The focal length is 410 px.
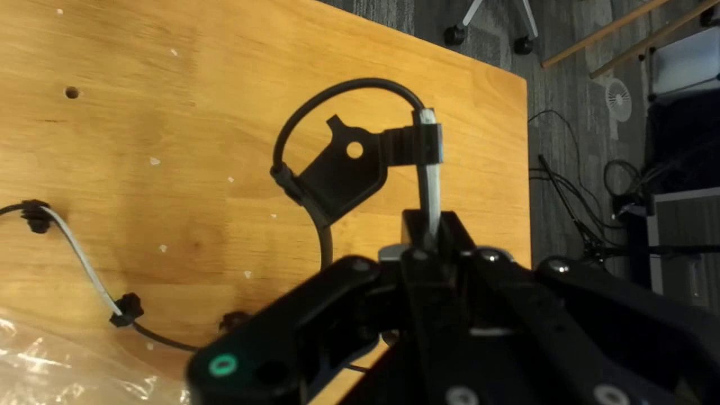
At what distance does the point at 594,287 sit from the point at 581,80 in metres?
2.351

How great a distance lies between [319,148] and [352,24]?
0.500 feet

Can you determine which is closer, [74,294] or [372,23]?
[74,294]

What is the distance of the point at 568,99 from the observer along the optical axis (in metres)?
2.027

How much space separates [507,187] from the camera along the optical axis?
54.6cm

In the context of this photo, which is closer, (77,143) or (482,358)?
(482,358)

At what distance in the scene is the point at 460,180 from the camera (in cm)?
50.7

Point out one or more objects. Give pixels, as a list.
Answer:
- grey-and-black cable (431, 185)

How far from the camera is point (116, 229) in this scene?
33.1 cm

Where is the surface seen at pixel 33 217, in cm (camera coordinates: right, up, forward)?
(-24.1, -1.0, 30.4)

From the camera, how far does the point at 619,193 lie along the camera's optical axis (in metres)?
2.150

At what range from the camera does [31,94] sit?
1.037 feet

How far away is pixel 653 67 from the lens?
2584 mm

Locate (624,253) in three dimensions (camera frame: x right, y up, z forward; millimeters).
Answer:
(1216, -230, 1909)

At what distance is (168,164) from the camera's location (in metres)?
0.354

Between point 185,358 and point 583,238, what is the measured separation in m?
1.974

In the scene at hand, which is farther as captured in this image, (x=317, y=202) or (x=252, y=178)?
(x=252, y=178)

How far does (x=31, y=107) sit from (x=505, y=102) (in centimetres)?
52.1
